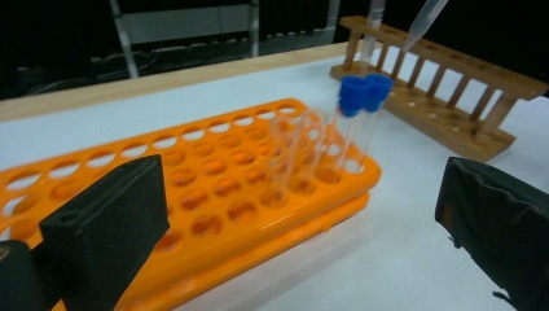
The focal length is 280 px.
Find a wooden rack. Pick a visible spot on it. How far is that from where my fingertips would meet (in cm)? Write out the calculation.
Where the fingertips would meet: at (298, 174), depth ≈ 11.4 cm
Wooden rack: at (471, 135), depth ≈ 30.9 cm
Ahead = object depth − fingertip depth = 30.9 − 11.4 = 19.5 cm
Right of the fingertips ≈ 20.9 cm
Down from the fingertips ≈ -3.1 cm
Straight-line distance = √(ahead² + right² + down²) = √(19.5² + 20.9² + (-3.1)²) = 28.8 cm
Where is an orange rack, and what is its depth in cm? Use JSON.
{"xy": [229, 232], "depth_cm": 15.9}
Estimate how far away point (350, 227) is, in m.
0.225
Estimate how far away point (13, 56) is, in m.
1.538
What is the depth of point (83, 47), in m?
1.336
